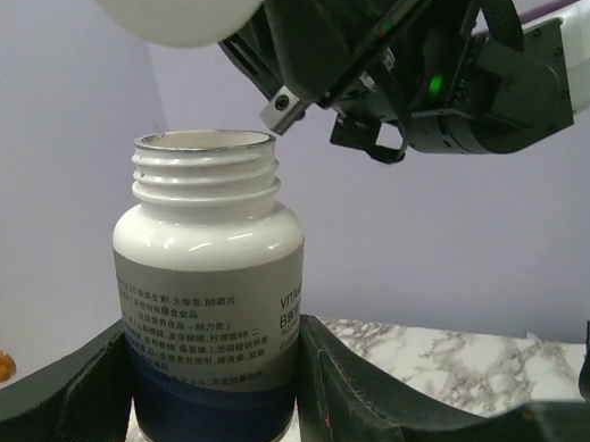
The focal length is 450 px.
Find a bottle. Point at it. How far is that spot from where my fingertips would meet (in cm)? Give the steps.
Where the fingertips would meet: pixel (216, 326), depth ≈ 14.9 cm
Bottle: pixel (207, 252), depth ≈ 10.1 cm
Ahead = object depth − fingertip depth = 10.1 − 14.9 = -4.8 cm
Right of the fingertips ≈ 0.0 cm
Down from the fingertips ≈ -2.3 cm
Distance = √(ahead² + right² + down²) = √((-4.8)² + 0.0² + (-2.3)²) = 5.3 cm
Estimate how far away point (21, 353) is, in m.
0.733
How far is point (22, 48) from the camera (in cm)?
70.6
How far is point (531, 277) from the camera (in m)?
0.672
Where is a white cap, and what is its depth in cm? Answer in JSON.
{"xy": [174, 19], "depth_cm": 8.6}
